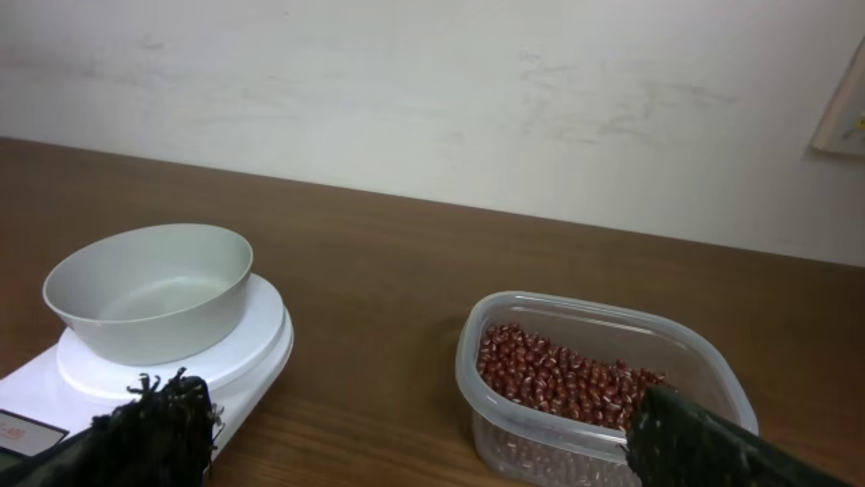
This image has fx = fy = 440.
Tell me the along-axis distance from the gripper's tips to the bowl seen at (145, 291). [mm] Number only.

214

how far is the white scale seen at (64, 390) in front of gripper along the direction its pointing
[mm] Number only.

136

Determine if the bowl seen at (145, 291) is positioned left of the end effector.

yes

